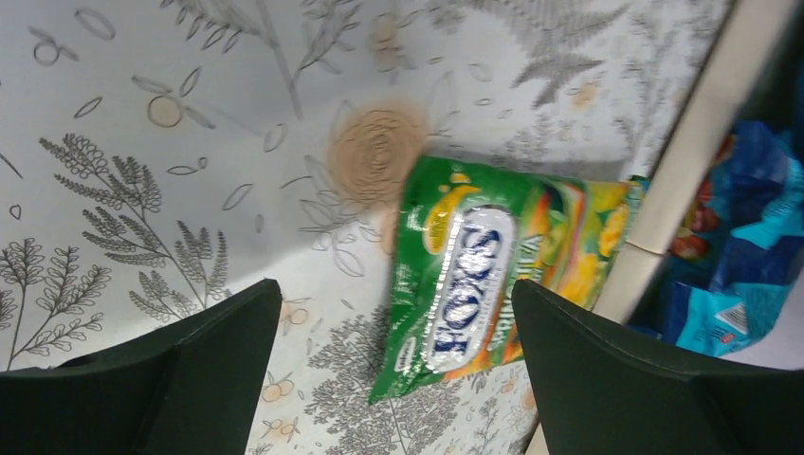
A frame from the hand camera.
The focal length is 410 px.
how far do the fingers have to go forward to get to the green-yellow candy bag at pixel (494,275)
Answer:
about 3.2 cm
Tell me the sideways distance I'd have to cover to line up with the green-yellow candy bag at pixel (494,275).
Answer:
4.7 cm to the right
